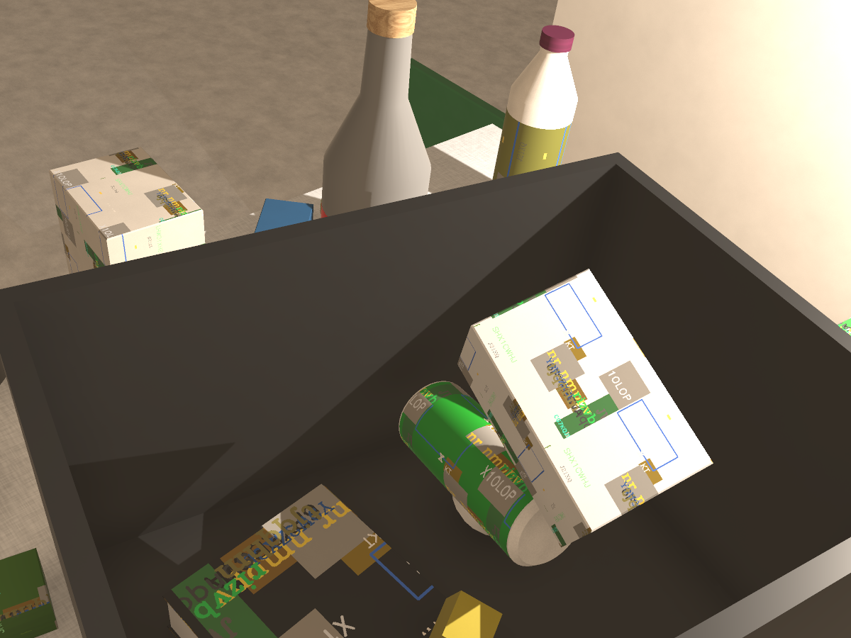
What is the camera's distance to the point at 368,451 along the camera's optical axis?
0.64 metres

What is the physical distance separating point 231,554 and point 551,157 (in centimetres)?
49.3

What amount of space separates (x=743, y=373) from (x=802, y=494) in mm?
78

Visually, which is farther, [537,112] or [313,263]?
[537,112]

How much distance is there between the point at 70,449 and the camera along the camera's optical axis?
0.49m

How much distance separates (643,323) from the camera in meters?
0.59

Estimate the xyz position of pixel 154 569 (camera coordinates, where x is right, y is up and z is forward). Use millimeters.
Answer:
(-174, -161, 552)

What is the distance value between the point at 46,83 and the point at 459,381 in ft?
7.76

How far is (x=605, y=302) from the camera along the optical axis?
444 millimetres

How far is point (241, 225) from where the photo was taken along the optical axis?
33.13 inches

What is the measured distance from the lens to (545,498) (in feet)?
1.47

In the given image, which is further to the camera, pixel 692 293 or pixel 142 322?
pixel 692 293

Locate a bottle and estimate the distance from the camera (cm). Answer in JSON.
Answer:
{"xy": [539, 109], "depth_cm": 79.8}

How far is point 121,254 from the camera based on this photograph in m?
0.56

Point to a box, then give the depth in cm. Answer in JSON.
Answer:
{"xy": [578, 407], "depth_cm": 42.2}

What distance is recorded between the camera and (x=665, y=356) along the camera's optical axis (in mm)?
582

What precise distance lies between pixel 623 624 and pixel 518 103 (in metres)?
0.47

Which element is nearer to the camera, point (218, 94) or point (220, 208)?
point (220, 208)

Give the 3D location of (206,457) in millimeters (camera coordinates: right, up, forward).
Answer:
(-141, -89, 553)
